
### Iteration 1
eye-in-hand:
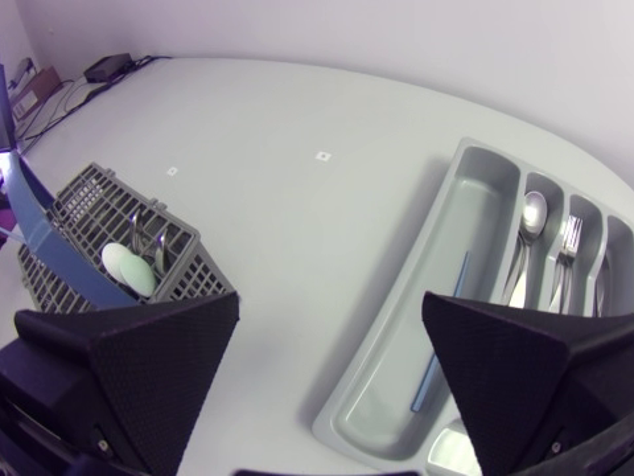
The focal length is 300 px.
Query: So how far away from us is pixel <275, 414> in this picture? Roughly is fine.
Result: around 23 centimetres

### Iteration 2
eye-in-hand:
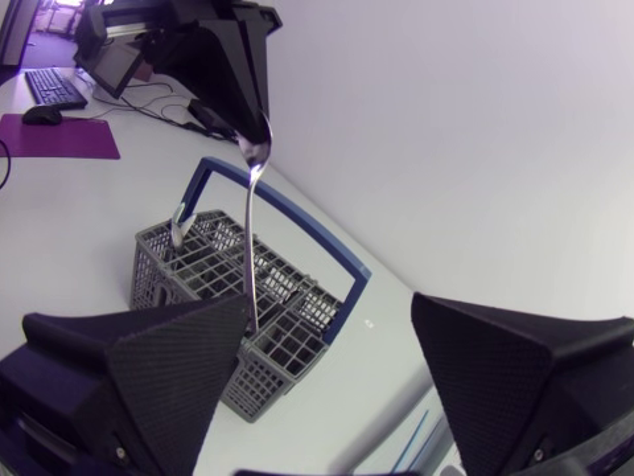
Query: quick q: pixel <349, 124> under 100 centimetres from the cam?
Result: yes
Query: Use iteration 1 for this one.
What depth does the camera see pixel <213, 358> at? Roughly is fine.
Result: around 8 centimetres
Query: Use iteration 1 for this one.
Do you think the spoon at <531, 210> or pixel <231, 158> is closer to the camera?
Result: the spoon at <531, 210>

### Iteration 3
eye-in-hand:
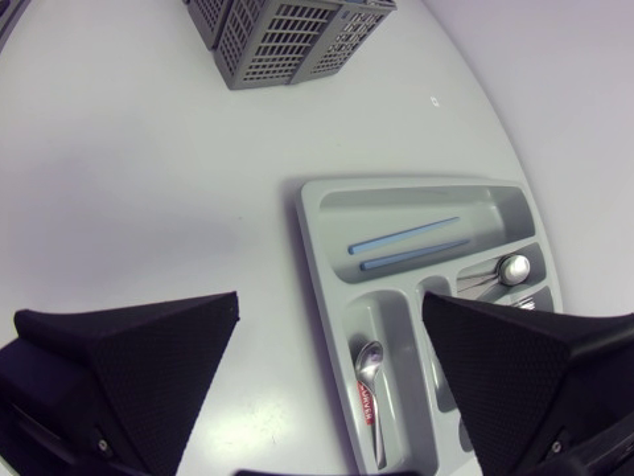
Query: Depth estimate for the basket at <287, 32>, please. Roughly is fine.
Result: around 20 centimetres
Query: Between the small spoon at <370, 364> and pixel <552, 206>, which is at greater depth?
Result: pixel <552, 206>
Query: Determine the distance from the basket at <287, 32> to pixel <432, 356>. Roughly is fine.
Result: around 31 centimetres
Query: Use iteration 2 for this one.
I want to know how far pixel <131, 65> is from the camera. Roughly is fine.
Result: around 66 centimetres
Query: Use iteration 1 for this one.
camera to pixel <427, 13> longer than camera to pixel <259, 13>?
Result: no

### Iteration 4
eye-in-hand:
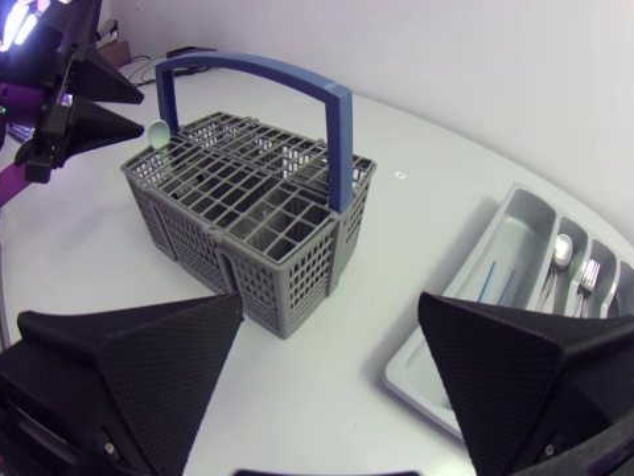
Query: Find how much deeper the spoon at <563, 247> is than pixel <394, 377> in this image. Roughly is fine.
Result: around 11 centimetres
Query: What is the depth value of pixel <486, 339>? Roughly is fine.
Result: around 6 centimetres
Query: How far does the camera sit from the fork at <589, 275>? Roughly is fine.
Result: around 30 centimetres
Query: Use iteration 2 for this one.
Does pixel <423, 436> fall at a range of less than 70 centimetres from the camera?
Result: yes
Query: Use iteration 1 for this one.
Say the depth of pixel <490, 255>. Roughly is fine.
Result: around 28 centimetres
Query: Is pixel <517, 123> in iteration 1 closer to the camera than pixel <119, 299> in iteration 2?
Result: no
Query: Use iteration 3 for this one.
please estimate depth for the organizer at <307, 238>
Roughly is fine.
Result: around 21 centimetres
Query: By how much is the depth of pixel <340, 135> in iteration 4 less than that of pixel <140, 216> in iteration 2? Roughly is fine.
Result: 30 centimetres
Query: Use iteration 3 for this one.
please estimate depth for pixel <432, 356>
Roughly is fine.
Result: around 25 centimetres
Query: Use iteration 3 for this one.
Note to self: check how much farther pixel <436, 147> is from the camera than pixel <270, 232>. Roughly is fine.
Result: around 14 centimetres
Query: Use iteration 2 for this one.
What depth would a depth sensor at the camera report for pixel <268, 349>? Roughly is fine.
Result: around 26 centimetres
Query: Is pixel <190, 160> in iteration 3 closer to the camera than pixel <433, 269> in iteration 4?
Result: yes
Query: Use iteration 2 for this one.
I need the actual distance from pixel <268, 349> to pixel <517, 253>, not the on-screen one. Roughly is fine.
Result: around 64 centimetres
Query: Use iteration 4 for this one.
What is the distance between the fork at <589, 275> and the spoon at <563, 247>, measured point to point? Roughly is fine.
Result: around 6 centimetres
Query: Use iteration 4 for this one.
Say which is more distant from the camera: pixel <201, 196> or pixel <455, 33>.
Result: pixel <455, 33>
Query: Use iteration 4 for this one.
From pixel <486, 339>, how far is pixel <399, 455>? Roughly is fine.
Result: around 21 centimetres
